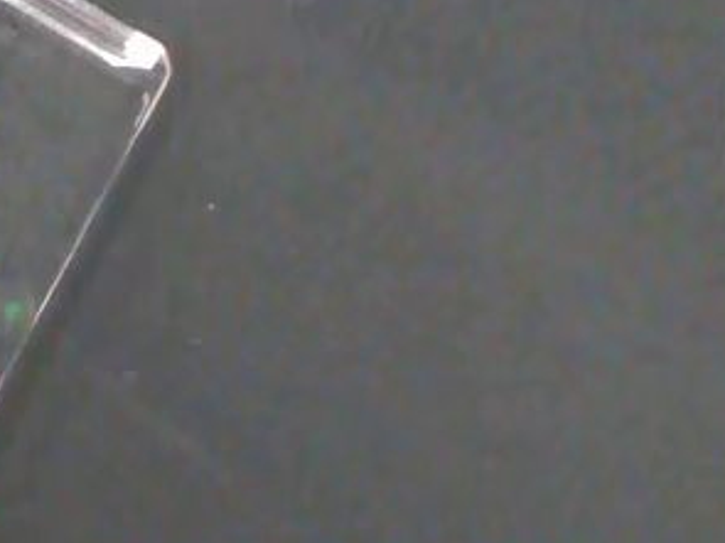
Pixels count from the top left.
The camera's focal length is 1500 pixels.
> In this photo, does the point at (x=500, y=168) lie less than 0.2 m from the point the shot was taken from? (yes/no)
no
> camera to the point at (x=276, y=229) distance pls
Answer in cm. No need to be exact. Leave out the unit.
34
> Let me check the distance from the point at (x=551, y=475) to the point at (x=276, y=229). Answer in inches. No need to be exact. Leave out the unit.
3
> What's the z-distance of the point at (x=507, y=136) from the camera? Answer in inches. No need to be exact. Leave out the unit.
15
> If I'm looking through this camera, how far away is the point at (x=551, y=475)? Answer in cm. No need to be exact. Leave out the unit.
35
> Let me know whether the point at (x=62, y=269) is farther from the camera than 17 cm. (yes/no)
yes
